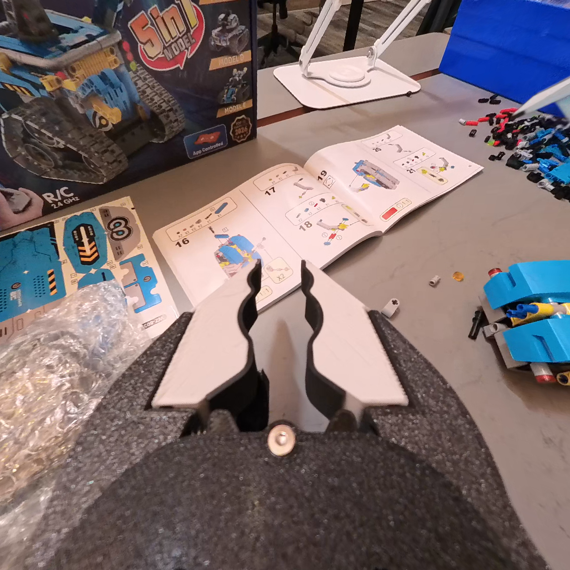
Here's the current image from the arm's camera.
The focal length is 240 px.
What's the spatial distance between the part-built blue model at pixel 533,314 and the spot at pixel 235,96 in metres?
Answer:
About 0.328 m
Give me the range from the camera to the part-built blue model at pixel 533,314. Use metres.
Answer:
About 0.146 m
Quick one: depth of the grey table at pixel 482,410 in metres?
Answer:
About 0.158 m
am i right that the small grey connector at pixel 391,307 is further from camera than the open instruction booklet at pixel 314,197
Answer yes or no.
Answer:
No
